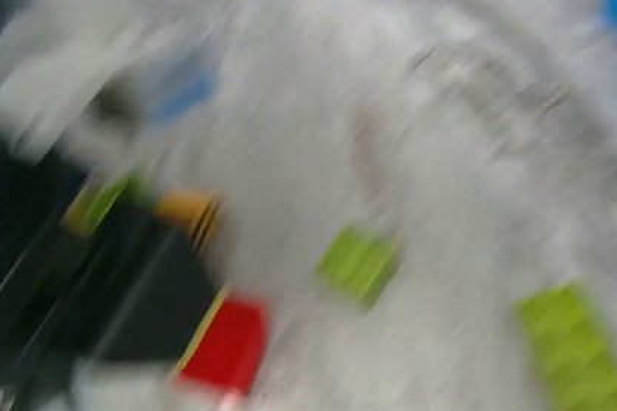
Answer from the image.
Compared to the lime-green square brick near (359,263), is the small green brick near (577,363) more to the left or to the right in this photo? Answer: Right
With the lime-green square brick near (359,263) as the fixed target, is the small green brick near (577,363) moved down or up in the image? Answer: Up
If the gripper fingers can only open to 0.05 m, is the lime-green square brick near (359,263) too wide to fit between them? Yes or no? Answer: No
